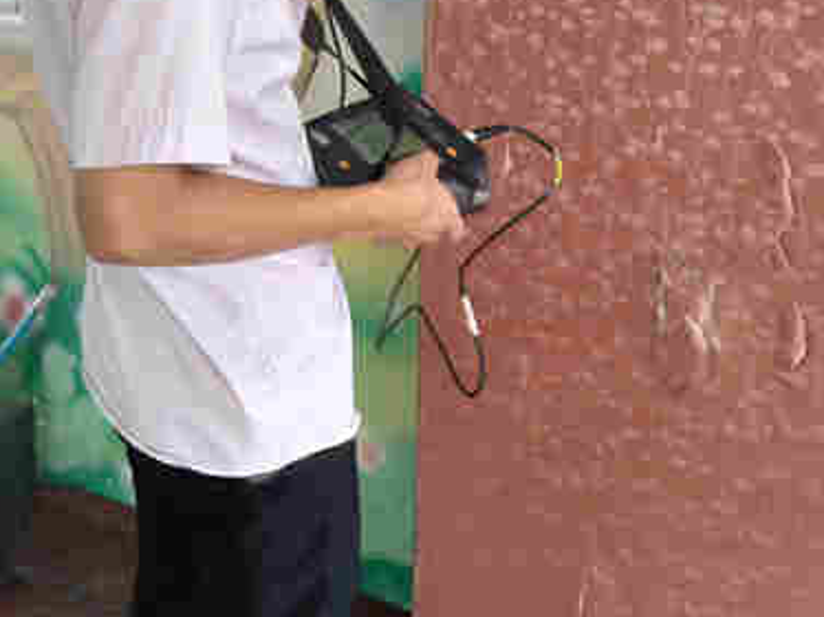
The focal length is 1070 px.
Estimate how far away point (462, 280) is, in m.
0.984
